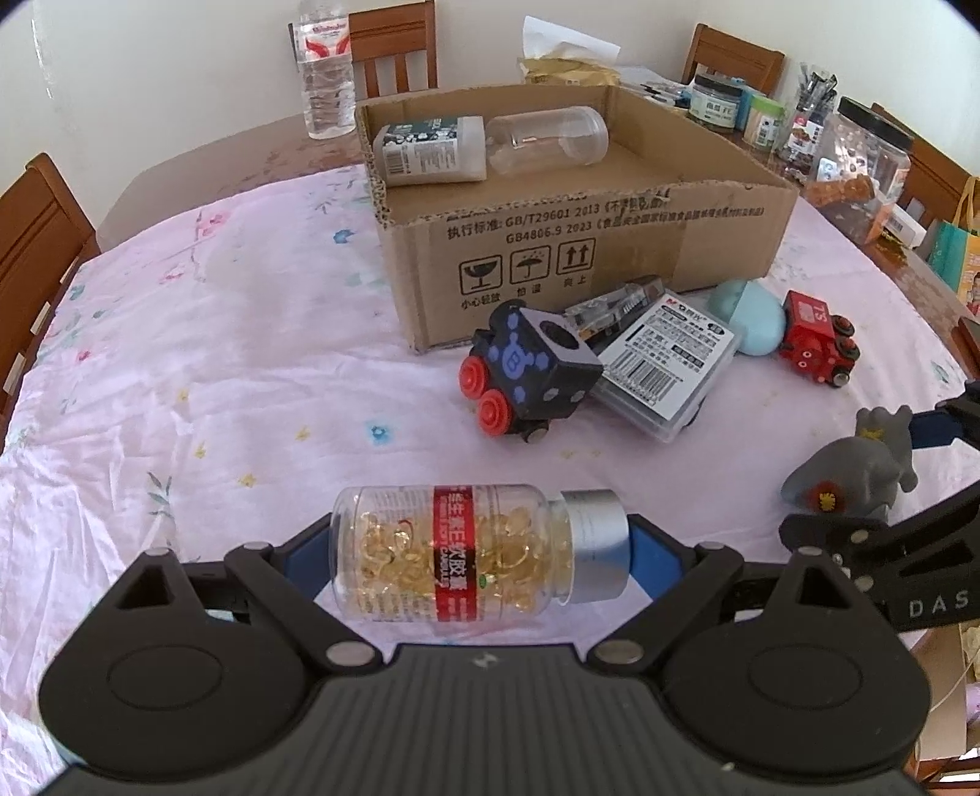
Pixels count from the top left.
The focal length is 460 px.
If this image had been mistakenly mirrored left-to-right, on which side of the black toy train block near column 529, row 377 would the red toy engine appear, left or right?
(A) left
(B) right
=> (A)
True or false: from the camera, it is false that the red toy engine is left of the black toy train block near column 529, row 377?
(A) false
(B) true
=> (B)
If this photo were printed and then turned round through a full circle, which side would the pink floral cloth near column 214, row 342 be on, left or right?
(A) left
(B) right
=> (A)
